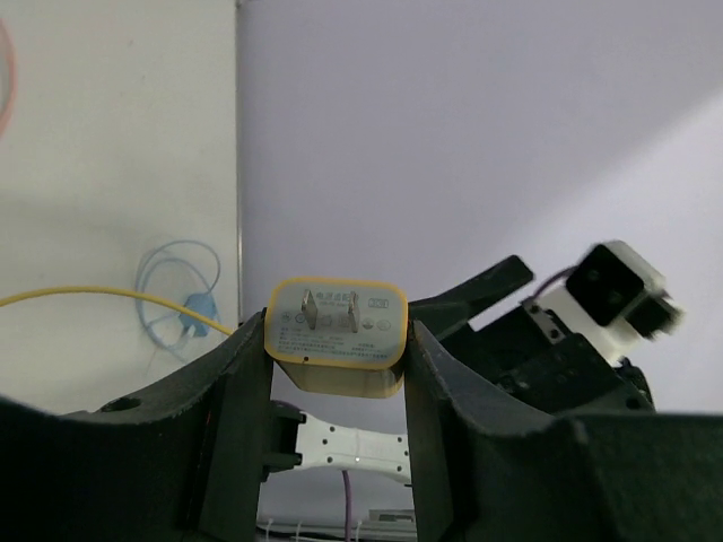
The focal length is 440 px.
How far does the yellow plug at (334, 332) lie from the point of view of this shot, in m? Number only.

0.123

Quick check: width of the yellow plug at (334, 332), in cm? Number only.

4.0

